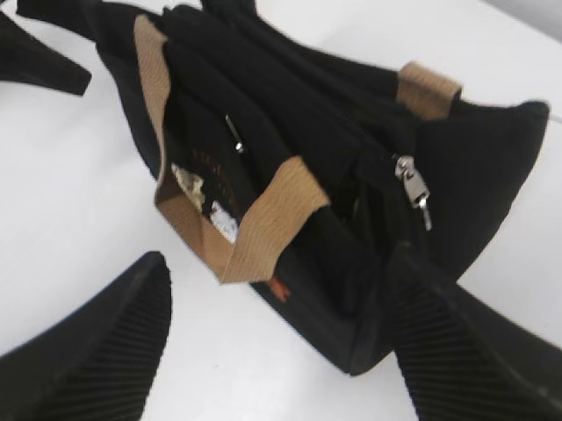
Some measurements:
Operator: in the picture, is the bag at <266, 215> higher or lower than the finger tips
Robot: higher
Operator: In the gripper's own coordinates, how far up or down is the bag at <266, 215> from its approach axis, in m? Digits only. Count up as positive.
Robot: -0.026
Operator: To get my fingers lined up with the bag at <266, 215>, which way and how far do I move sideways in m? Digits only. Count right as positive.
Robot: -0.005
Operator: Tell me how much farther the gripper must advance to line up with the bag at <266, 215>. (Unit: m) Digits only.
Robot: 0.094
